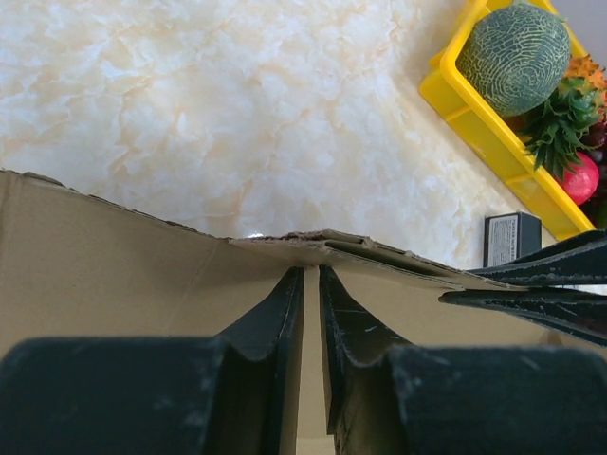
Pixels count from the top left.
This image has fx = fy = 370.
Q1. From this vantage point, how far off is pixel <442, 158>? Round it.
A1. 18 in.

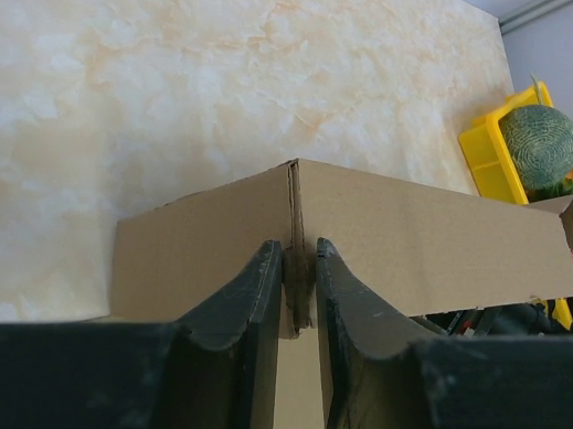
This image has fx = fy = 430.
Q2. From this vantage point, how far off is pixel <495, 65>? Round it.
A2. 29 in.

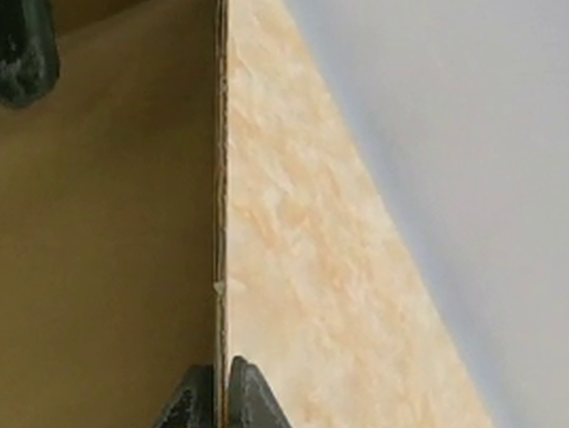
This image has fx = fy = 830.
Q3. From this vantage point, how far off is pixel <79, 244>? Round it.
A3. 8 in.

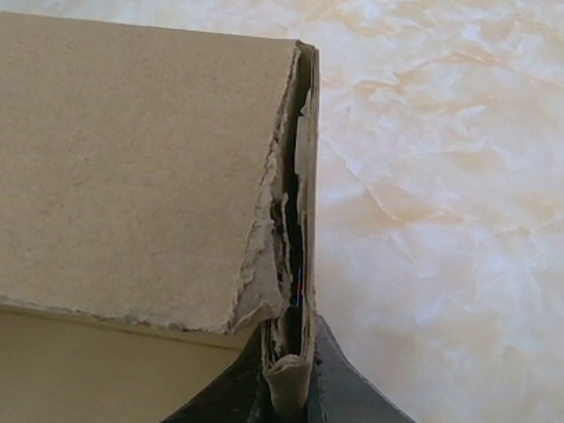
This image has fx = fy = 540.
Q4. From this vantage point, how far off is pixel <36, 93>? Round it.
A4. 3 in.

